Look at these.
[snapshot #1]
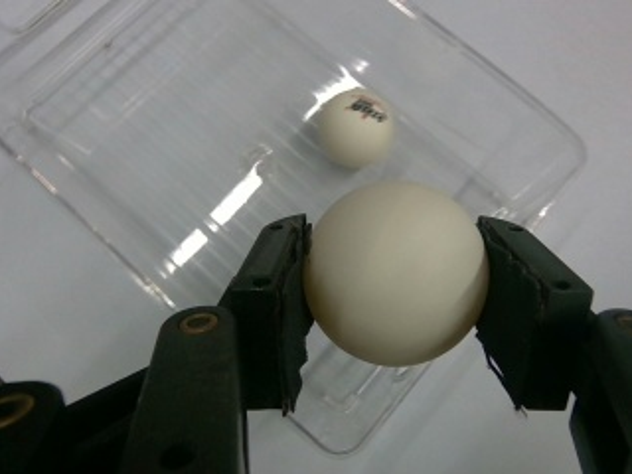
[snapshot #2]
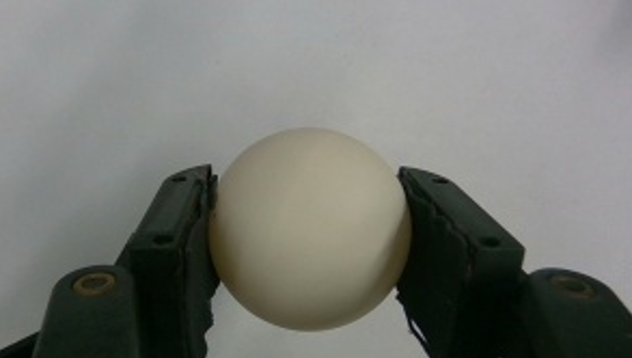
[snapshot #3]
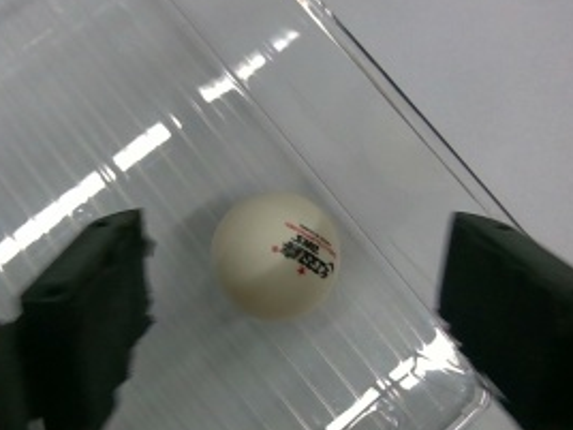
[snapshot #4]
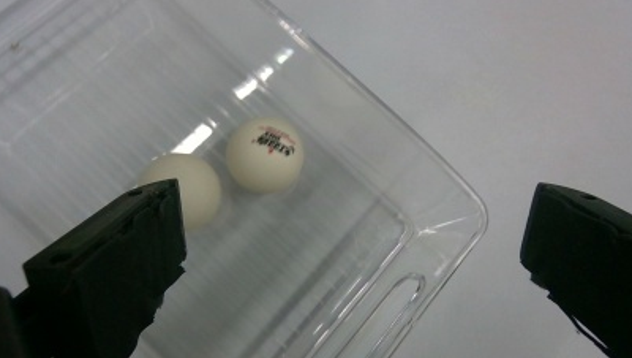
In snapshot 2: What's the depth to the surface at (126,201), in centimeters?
16.7
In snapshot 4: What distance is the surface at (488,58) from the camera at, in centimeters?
23.5
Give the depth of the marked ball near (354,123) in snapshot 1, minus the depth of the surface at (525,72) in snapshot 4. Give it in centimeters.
-3.2
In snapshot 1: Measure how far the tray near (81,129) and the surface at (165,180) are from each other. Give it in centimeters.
5.9
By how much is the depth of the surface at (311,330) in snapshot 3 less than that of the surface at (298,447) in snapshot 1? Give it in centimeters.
5.4
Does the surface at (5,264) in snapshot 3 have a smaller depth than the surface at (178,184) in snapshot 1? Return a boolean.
True
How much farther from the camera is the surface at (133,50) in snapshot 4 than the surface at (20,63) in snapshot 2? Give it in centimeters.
4.6
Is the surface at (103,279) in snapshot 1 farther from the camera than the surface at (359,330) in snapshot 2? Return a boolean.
True
